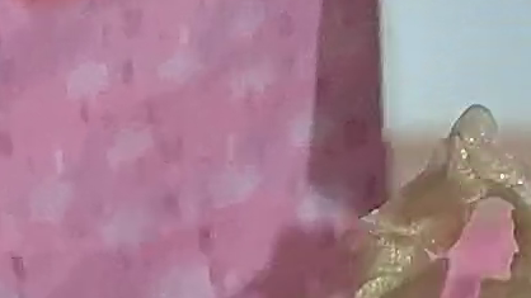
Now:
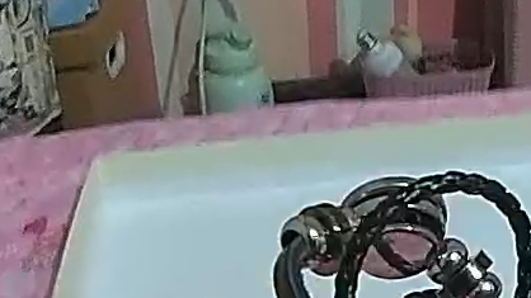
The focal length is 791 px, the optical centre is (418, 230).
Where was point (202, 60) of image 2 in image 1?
out of view
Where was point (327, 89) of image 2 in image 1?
out of view
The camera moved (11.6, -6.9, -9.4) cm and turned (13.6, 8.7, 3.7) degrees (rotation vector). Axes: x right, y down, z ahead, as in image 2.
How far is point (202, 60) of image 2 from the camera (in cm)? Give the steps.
In image 1: out of view, so can't triangulate
Depth by eye ≈ 115.6 cm
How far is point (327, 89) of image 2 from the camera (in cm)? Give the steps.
In image 1: out of view, so can't triangulate
Depth by eye ≈ 121.3 cm
